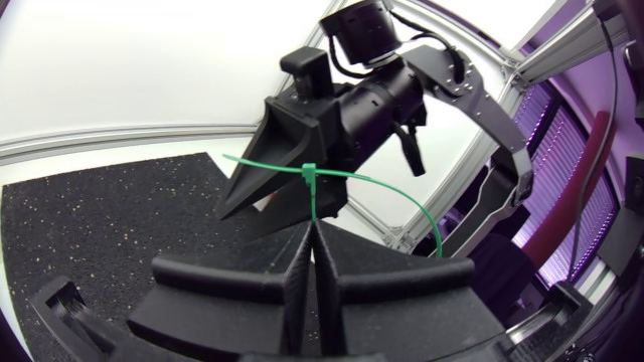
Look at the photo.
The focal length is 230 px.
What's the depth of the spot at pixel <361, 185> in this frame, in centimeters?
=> Looks like 82 centimeters.
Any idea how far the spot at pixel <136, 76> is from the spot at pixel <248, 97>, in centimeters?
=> My estimate is 43 centimeters.
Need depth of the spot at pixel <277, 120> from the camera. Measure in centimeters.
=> 15 centimeters.
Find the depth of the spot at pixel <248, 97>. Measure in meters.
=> 0.79 meters, roughly.
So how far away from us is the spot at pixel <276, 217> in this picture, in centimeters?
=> Close to 18 centimeters.
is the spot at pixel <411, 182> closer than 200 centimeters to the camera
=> yep
